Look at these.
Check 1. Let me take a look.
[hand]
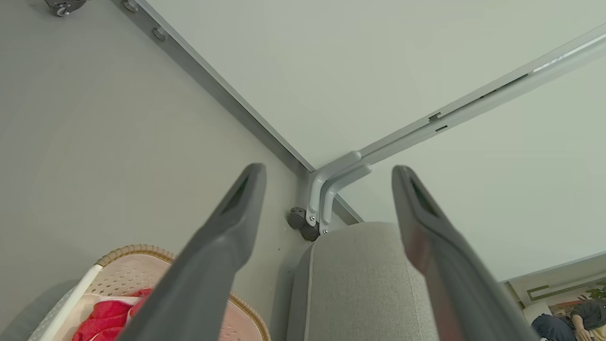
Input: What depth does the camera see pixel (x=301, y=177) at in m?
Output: 1.067
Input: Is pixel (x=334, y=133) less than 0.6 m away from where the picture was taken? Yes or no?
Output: No
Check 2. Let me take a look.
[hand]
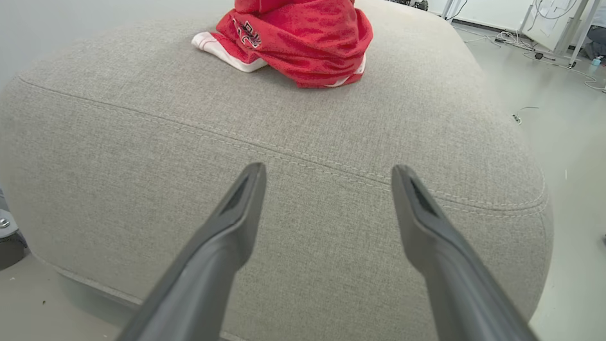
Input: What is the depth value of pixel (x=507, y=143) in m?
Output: 0.262
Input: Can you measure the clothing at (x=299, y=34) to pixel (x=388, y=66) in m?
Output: 0.130
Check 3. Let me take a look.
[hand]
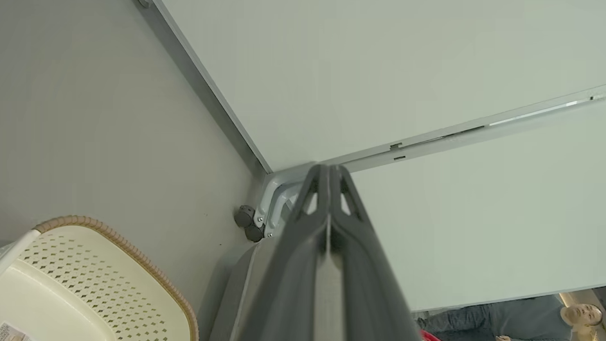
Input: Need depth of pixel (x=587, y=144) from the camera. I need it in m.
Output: 0.829
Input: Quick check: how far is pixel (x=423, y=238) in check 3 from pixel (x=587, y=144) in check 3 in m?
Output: 0.584
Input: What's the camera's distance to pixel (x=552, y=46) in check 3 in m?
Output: 0.671
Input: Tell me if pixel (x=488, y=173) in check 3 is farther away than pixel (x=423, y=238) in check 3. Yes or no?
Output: No
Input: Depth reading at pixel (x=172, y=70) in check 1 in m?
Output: 0.793
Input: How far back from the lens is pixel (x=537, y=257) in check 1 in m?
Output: 1.267
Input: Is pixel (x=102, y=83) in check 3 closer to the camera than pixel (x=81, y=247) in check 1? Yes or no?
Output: No
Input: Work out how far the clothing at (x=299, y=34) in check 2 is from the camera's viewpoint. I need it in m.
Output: 0.249
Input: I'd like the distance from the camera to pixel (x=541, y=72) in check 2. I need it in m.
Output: 1.951
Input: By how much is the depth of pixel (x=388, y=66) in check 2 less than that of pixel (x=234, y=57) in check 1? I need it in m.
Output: 0.441
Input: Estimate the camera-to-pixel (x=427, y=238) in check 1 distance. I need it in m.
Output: 0.077
